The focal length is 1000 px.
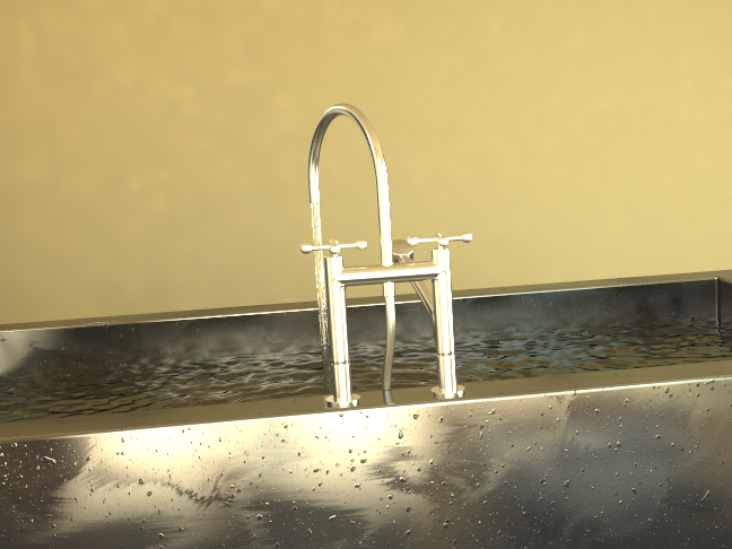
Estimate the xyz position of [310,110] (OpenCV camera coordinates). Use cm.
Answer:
(-26, -78, 477)

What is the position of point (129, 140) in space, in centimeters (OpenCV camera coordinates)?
(-110, -62, 474)

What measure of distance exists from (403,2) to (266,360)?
277cm

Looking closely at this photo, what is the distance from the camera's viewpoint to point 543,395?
1.53 m

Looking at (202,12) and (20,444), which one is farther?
(202,12)

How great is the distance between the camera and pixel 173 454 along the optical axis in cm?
151

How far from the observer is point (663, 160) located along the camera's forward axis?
489cm

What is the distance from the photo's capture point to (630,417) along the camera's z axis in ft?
5.05

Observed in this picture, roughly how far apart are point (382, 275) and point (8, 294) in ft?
12.1

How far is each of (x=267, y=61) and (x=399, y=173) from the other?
81 cm

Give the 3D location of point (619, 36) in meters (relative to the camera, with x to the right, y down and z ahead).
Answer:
(1.24, -1.16, 4.80)

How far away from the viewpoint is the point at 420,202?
15.9 feet

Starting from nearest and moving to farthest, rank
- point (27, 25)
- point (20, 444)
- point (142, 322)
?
point (20, 444)
point (142, 322)
point (27, 25)

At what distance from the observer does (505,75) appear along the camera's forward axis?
4798 millimetres

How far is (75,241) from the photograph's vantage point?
15.7 ft

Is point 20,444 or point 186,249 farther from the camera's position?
point 186,249

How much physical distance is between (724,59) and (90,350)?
3.63 metres

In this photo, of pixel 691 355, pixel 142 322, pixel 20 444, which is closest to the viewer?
pixel 20 444

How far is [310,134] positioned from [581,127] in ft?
4.35

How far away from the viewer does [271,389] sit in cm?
214

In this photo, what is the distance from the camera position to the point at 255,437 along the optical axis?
1.51m

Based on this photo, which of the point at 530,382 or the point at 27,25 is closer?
the point at 530,382

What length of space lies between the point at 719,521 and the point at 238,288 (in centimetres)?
351
